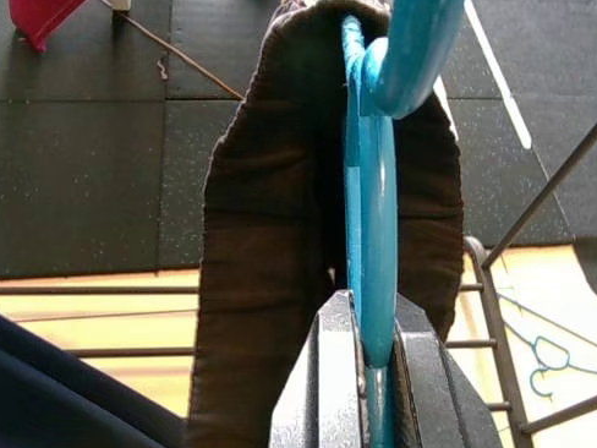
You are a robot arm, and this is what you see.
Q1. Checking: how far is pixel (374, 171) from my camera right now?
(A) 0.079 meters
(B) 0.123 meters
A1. A

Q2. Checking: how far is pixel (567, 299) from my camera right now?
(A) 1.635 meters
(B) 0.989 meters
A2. B

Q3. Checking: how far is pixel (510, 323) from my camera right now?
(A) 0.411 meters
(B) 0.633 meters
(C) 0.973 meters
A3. C

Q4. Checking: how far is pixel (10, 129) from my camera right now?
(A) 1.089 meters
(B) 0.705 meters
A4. A

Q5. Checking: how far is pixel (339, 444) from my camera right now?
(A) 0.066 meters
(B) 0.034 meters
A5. A

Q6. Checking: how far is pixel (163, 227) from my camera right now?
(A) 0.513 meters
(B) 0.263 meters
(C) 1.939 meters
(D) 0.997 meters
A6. D

